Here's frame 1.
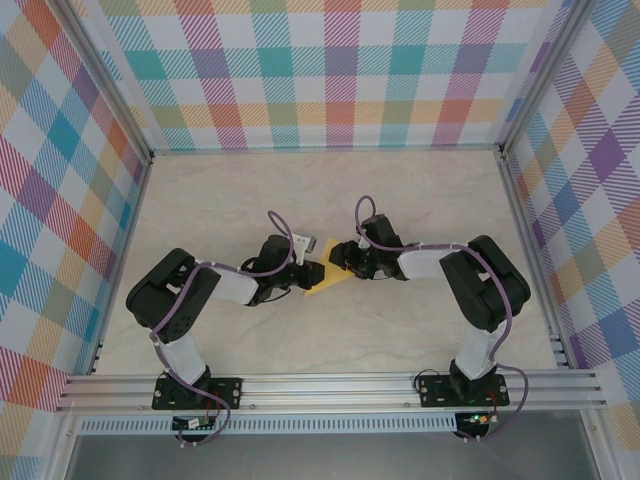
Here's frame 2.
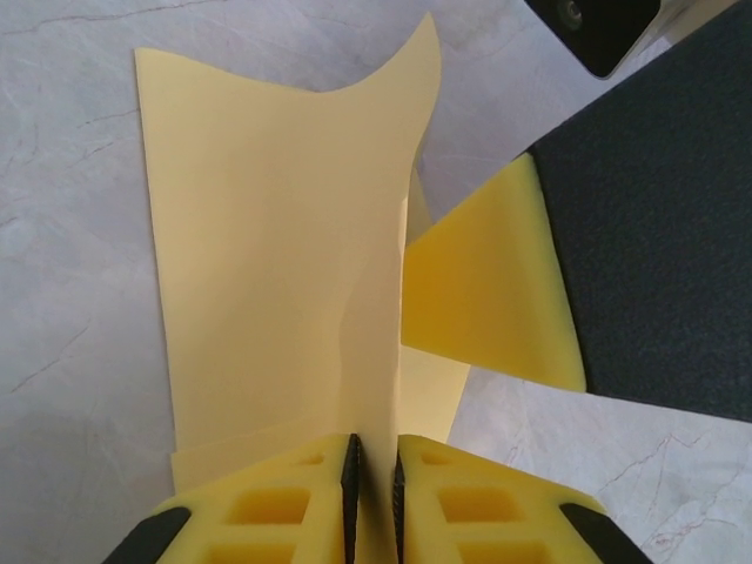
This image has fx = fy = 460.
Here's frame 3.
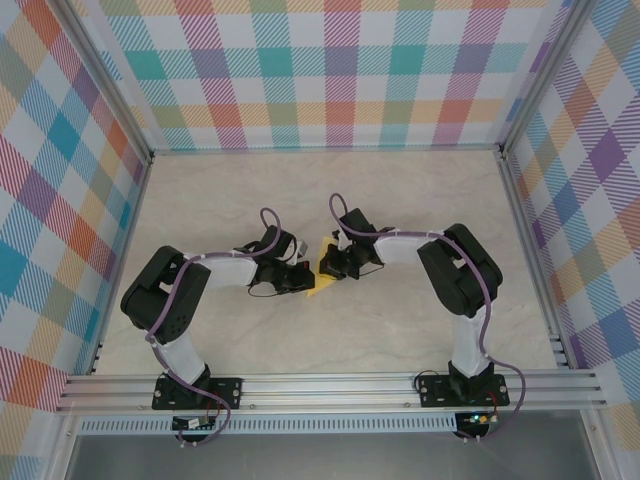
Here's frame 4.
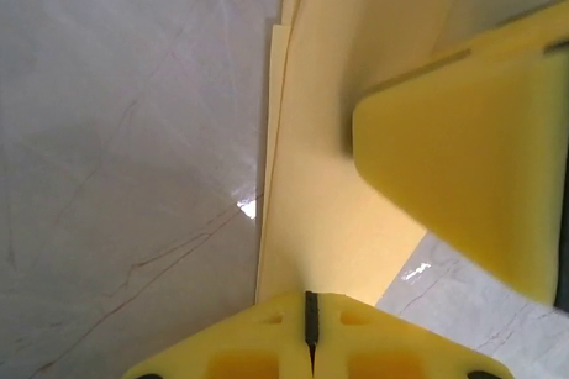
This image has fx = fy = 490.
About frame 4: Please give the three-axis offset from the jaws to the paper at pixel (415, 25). right: 0.8 inches, up: 2.0 inches, forward: 1.1 inches
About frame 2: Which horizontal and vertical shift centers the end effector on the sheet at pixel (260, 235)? left: 1.2 inches, up: 1.2 inches
